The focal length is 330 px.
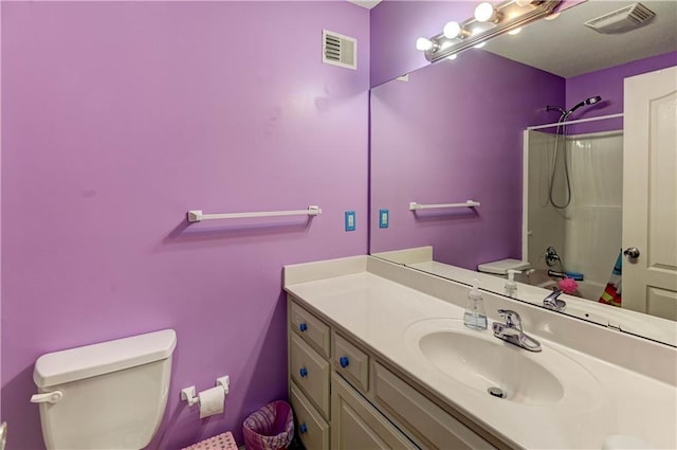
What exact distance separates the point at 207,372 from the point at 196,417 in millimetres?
209

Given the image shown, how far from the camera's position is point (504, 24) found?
1249 mm

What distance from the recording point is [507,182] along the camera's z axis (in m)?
1.33

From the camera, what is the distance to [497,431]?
675 mm

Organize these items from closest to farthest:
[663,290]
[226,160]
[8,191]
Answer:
1. [663,290]
2. [8,191]
3. [226,160]

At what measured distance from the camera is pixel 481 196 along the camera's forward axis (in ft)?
4.72

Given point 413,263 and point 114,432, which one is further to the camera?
point 413,263

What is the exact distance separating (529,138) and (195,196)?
53.7 inches

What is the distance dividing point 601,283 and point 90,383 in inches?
68.1

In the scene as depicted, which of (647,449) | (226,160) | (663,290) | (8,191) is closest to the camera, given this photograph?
(647,449)

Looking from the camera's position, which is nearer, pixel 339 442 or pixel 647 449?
pixel 647 449

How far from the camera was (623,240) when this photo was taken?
3.20 ft

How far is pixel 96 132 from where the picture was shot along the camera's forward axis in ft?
4.02

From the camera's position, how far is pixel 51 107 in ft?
3.76

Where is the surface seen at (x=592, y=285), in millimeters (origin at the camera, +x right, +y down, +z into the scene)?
(828, 196, 1061)

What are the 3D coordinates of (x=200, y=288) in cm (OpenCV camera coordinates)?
(-62, 28, 146)

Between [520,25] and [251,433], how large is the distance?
2.01m

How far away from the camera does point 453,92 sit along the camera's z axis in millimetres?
1555

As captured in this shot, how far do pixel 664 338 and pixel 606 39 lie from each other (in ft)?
2.90

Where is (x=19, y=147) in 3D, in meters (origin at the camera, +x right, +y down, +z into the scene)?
(-1.08, -0.26, 1.11)

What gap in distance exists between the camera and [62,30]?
1.15m

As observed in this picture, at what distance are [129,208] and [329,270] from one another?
984 millimetres

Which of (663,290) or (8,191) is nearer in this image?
(663,290)
